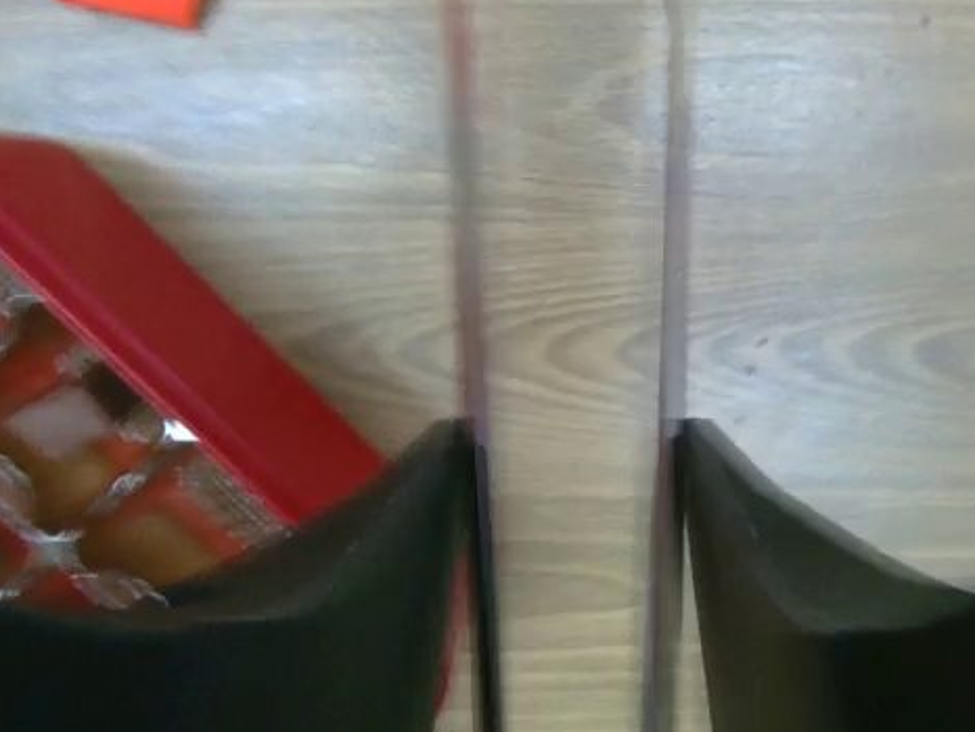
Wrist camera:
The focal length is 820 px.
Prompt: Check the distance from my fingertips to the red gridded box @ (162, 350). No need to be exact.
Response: Approximately 10cm

